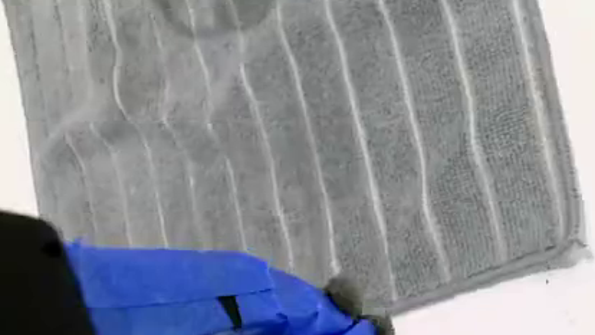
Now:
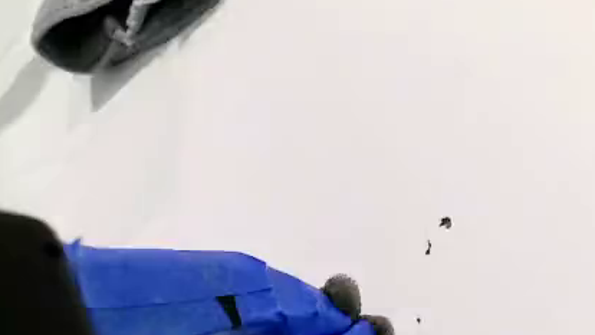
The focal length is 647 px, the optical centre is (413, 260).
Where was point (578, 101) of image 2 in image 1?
out of view
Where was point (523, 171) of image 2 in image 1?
out of view
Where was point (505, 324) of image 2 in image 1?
out of view
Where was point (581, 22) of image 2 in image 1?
out of view
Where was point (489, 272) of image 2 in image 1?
out of view
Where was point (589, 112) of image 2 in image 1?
out of view
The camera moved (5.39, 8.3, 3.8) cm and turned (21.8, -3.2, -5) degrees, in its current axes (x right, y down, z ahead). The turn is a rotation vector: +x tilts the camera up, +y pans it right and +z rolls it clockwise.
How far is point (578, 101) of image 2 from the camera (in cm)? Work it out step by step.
Same point in image 1: out of view, so can't triangulate
Estimated depth ≈ 17.7 cm
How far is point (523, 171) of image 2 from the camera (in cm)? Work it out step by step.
Same point in image 1: out of view, so can't triangulate
Estimated depth ≈ 17.7 cm
